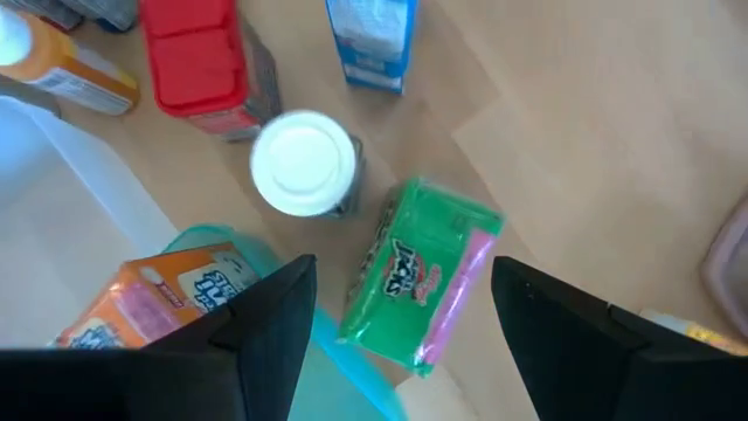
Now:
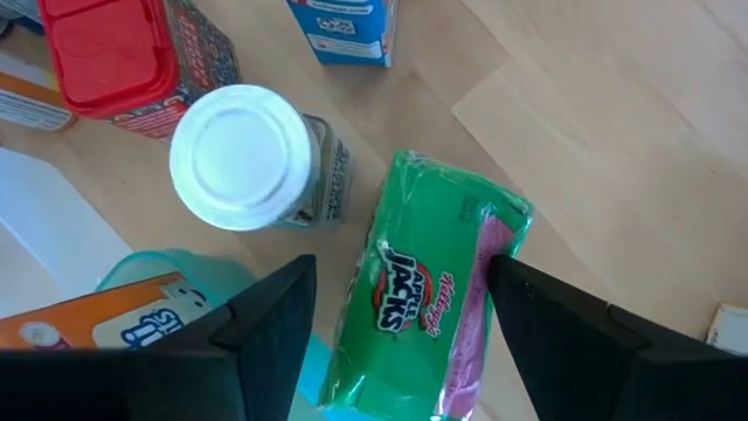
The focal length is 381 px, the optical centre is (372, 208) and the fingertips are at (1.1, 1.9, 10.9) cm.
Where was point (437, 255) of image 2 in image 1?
[431, 251]
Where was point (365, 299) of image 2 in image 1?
[380, 270]
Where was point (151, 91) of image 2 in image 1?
[225, 101]
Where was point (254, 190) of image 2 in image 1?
[311, 188]
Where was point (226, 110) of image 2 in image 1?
[300, 130]
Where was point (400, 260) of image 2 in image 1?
[404, 249]
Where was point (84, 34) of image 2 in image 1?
[180, 52]
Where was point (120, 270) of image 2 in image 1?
[187, 238]
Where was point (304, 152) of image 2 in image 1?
[351, 166]
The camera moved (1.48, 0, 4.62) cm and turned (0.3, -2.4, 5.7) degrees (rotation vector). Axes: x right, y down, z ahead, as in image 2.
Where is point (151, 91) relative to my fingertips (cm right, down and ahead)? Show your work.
Same point in image 1: (225, 101)
Lens distortion: small
With the camera's turn undone = (225, 101) rotated by (-0.3, 2.4, -5.7) degrees = (234, 119)
Shift in x = 234 - 151 = 83 px
Pixels from centre = 234 - 372 = -138 px
Depth = (focal length * move right - pixels from centre * move ahead) / shift = (381 * 1.48 - (-138) * 4.62) / 83 = (563.88 - (-637.56)) / 83 = 1201.44 / 83 = 14.5 cm
Right of the camera = (x - centre x) * depth / focal length = (151 - 372) * 14.5 / 381 = -8.4 cm
Down from the camera = (y - centre y) * depth / focal length = (91 - 208) * 14.5 / 381 = -4.5 cm
Offset = (right, down, depth) - fingertips = (-8.4, -4.5, 14.5) - (1.1, 1.9, 10.9) = (-9.5, -6.4, 3.6) cm
Between the fingers? no
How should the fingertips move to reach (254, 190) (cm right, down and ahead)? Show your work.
Same point in image 1: (311, 188)
Lens distortion: small
With the camera's turn undone = (311, 188) rotated by (-0.3, 2.4, -5.7) degrees = (326, 195)
Shift in x = 326 - 254 = 72 px
Pixels from centre = 326 - 372 = -46 px
Depth = (focal length * move right - pixels from centre * move ahead) / shift = (381 * 1.48 - (-46) * 4.62) / 72 = (563.88 - (-212.52)) / 72 = 776.4 / 72 = 10.8 cm
Right of the camera = (x - centre x) * depth / focal length = (254 - 372) * 10.8 / 381 = -3.3 cm
Down from the camera = (y - centre y) * depth / focal length = (190 - 208) * 10.8 / 381 = -0.5 cm
Offset = (right, down, depth) - fingertips = (-3.3, -0.5, 10.8) - (1.1, 1.9, 10.9) = (-4.4, -2.4, -0.1) cm
Between the fingers? no
